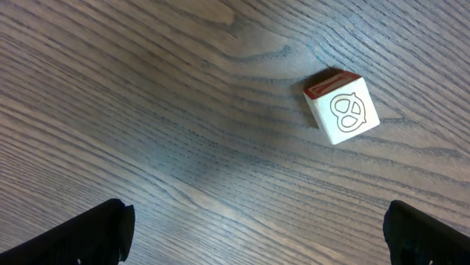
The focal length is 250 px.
For the jaws to point directly at the white cube, the camera frame direction is up.
Relative to the end effector, the white cube falls on the right.
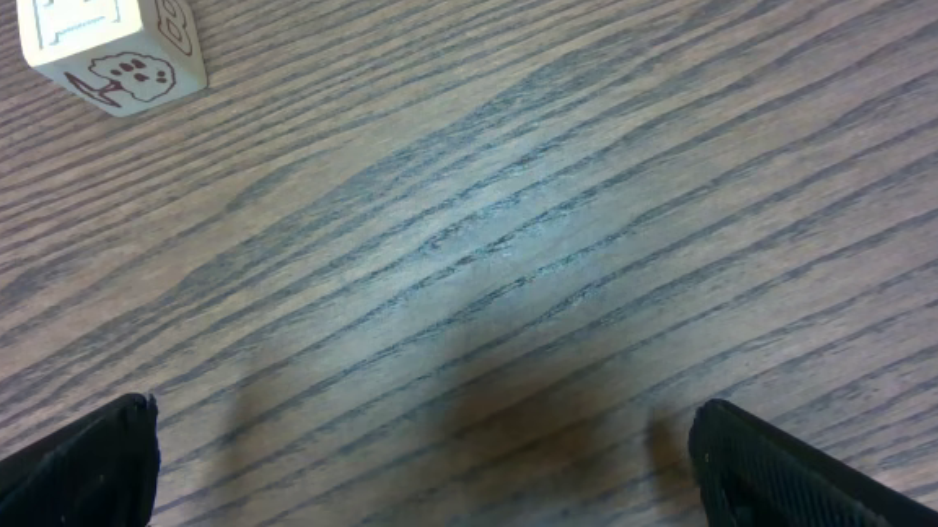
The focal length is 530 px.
For the jaws to point directly at the white cube located at (106, 21), the camera frame direction is up.
Relative to the end effector, the white cube located at (106, 21) falls on the left.
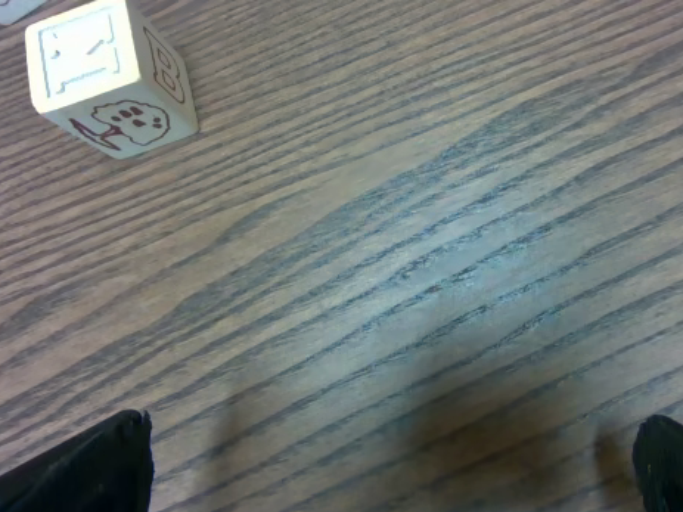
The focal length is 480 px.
For the jaws to point directly at the white cube located at (108, 78), the camera frame direction is up.
Relative to the end effector, the white cube located at (108, 78) falls on the left.
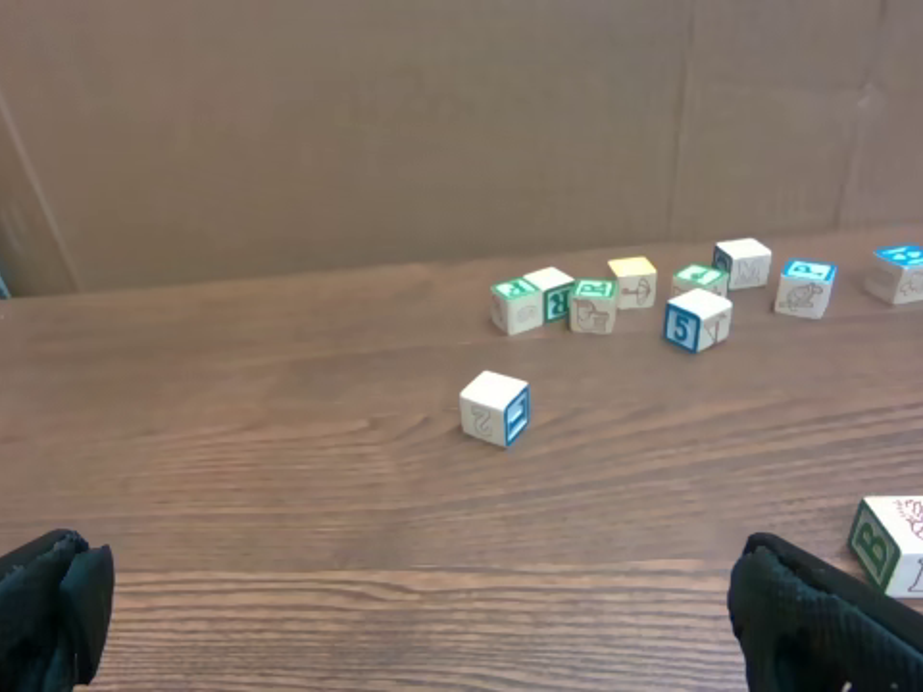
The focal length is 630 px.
Relative to the end effector, the football cube located at (697, 310) falls on the right.
